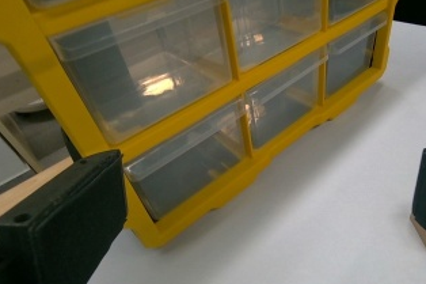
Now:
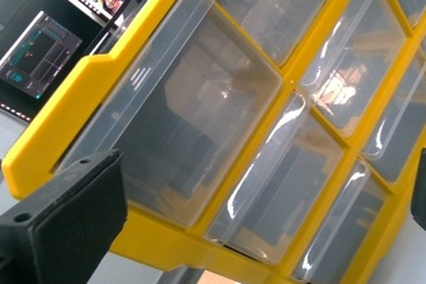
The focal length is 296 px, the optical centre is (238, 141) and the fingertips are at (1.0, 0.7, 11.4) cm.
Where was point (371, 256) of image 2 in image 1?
[205, 201]
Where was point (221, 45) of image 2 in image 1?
out of view
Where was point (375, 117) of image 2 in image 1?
[269, 72]
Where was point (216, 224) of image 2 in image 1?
[70, 35]
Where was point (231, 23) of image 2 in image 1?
out of view
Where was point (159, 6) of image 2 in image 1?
out of view
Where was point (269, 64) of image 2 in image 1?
out of view
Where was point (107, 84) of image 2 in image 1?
out of view
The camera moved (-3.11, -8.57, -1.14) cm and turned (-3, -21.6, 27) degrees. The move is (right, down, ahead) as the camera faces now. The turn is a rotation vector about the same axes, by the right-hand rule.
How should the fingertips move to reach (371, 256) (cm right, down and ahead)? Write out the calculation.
In image 1: (205, 201)
Lens distortion: small
Corrected for the turn = (205, 201) rotated by (3, 21.6, -27) degrees = (343, 170)
Parallax in y = 170 - 256 = -86 px
Pixels from centre = 170 - 141 = 29 px
Depth = (focal length * move down - pixels from centre * move ahead) / parallax = (296 * (-8.57) - 29 * (-1.14)) / (-86) = (-2536.72 - (-33.06)) / (-86) = -2503.66 / (-86) = 29.1 cm
Right of the camera = (x - centre x) * depth / focal length = (371 - 238) * 29.1 / 296 = 13.1 cm
Down from the camera = (y - centre y) * depth / focal length = (256 - 141) * 29.1 / 296 = 11.3 cm
From the fingertips = (right, down, depth) - fingertips = (13.1, 11.3, 29.1) - (1.0, 0.7, 11.4) = (12.1, 10.6, 17.7) cm
If I closed now, would that point be between the fingertips? no
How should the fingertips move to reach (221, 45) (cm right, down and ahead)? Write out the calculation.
In image 1: out of view, so can't triangulate
Estimated depth: about 17.1 cm
Right of the camera = (x - centre x) * depth / focal length = (221 - 238) * 17.1 / 296 = -1.0 cm
Down from the camera = (y - centre y) * depth / focal length = (45 - 141) * 17.1 / 296 = -5.5 cm
From the fingertips = (right, down, depth) - fingertips = (-1.0, -5.5, 17.1) - (1.0, 0.7, 11.4) = (-2.0, -6.2, 5.7) cm
If I closed now, would that point be between the fingertips? no
